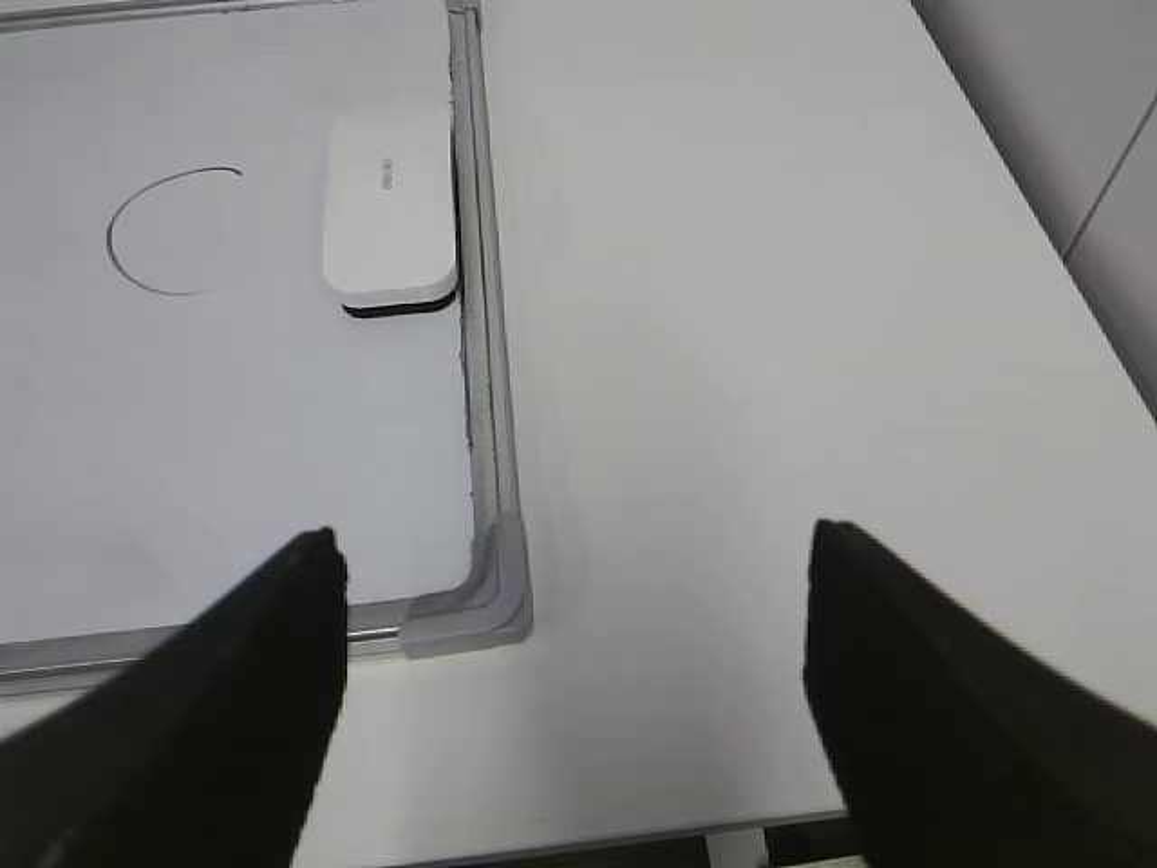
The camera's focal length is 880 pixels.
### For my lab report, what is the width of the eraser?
That'd be about 2.5 inches.

